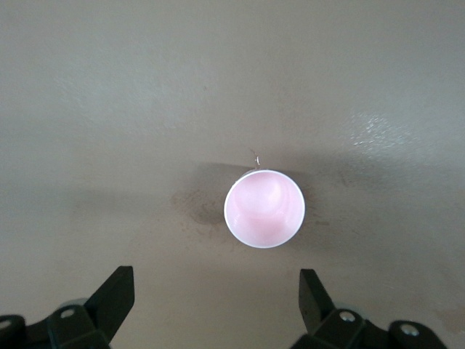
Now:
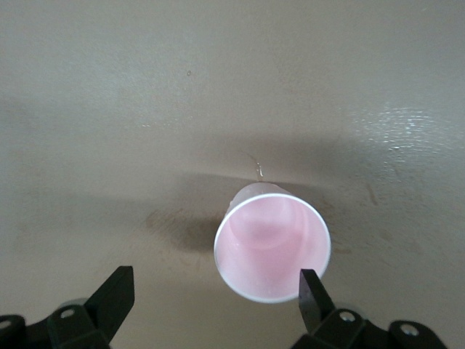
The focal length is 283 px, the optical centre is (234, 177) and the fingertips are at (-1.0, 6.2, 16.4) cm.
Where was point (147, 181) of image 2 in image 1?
[172, 169]
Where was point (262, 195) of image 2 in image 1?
[258, 171]
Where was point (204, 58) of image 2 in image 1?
[216, 77]
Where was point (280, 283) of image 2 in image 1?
[271, 238]
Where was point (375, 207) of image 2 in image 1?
[346, 188]
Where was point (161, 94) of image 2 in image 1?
[184, 104]
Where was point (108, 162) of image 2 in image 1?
[144, 155]
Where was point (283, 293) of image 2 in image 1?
[273, 243]
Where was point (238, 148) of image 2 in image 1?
[241, 143]
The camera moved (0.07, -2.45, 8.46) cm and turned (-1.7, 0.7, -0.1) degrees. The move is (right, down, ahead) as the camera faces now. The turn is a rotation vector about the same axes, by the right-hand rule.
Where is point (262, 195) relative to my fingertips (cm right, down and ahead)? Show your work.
Same point in image 1: (258, 171)
Lens distortion: small
With the camera's turn undone = (258, 171) rotated by (1.7, -0.7, 0.1) degrees = (255, 163)
Disparity in y = 163 − 195 = -32 px
Pixels from centre = 163 − 177 = -14 px
Depth = (focal length × move down − pixels from centre × move ahead) / disparity = (283 × (-2.45) − (-14) × 8.46) / (-32) = (-693.35 − (-118.44)) / (-32) = -574.91 / (-32) = 18.0 cm
Right of the camera = (x − centre x) × depth / focal length = (262 − 234) × 18.0 / 283 = 1.8 cm
Down from the camera = (y − centre y) × depth / focal length = (195 − 177) × 18.0 / 283 = 1.1 cm
From the fingertips = (right, down, depth) − fingertips = (1.8, 1.1, 18.0) − (-1.0, 6.2, 16.4) = (2.8, -5.1, 1.6) cm
Would closing now pinch that exact spot? no
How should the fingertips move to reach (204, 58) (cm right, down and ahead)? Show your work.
Same point in image 1: (216, 77)
Lens distortion: small
With the camera's turn undone = (216, 77) rotated by (1.7, -0.7, 0.1) degrees = (212, 67)
Disparity in y = 67 − 58 = 9 px, too small to triangulate
Depth ≈ 23.9 cm
Right of the camera = (x − centre x) × depth / focal length = (204 − 234) × 23.9 / 283 = -2.5 cm
Down from the camera = (y − centre y) × depth / focal length = (58 − 177) × 23.9 / 283 = -10.0 cm
From the fingertips = (right, down, depth) − fingertips = (-2.5, -10.0, 23.9) − (-1.0, 6.2, 16.4) = (-1.5, -16.2, 7.5) cm
Would closing now pinch that exact spot? no
